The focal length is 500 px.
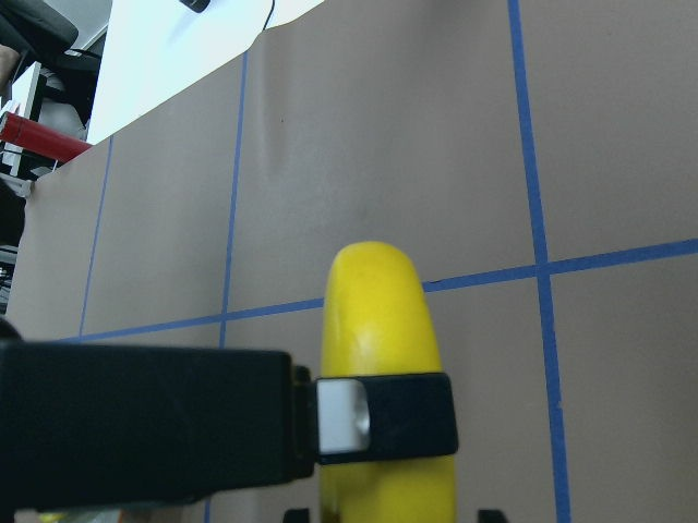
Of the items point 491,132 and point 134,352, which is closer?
point 134,352

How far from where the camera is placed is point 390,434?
0.371 feet

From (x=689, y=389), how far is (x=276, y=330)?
394 mm

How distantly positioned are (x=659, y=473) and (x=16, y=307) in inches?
48.02

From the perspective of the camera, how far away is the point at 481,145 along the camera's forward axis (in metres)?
0.459

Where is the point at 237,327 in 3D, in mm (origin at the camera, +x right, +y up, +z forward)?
(-138, -83, 618)

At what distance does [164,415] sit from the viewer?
9.7 centimetres

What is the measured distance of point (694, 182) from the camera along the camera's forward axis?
0.346m

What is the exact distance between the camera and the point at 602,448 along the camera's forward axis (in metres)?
0.345

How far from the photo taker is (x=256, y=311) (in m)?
0.603

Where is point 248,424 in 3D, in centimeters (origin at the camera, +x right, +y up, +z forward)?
(-2.1, -3.4, 10.2)

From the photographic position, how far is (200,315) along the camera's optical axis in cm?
67.3

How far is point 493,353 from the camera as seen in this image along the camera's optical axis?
40.8 cm

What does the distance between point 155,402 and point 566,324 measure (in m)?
0.346

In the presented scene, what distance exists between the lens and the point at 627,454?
33.5 cm

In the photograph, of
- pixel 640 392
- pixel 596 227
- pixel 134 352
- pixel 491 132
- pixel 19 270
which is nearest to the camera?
pixel 134 352

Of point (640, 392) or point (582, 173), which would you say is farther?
point (582, 173)

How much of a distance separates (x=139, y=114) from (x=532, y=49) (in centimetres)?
99.5

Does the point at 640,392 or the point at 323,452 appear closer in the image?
the point at 323,452

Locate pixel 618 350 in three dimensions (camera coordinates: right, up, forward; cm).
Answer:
(18.9, -6.4, 35.2)

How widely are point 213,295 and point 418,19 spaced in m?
0.417

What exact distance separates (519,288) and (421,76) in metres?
0.250

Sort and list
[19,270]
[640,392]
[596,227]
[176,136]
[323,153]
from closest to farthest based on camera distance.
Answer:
[640,392]
[596,227]
[323,153]
[176,136]
[19,270]
